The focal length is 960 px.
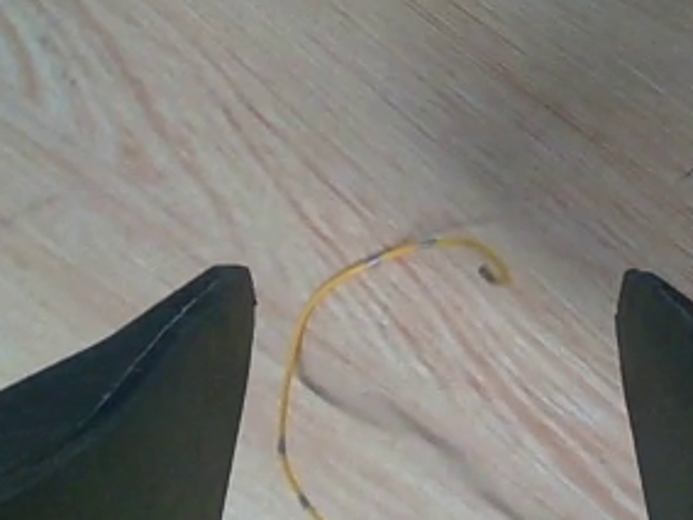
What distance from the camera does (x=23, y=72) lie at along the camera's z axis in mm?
225

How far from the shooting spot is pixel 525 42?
0.613ft

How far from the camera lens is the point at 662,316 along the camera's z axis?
11.9cm

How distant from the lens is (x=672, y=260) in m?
0.177

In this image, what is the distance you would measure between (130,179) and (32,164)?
2.5 centimetres

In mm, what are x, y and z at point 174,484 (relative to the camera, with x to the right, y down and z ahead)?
(-19, 24, 111)

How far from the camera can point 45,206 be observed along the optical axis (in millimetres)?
222

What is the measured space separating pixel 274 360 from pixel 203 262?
0.026 metres

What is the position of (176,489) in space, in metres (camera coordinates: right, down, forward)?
(-0.018, 0.025, 0.112)

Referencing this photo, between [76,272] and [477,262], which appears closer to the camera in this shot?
[477,262]

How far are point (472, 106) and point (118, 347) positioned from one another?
10.3cm

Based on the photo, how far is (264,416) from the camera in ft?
0.669

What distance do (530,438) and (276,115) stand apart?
0.084 m

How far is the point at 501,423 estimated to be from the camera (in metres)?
0.187

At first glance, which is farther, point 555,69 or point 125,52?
point 125,52

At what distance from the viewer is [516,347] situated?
187 millimetres

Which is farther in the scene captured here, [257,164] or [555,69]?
[257,164]

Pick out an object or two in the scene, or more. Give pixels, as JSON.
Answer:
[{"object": "orange strand", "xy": [284, 426]}]
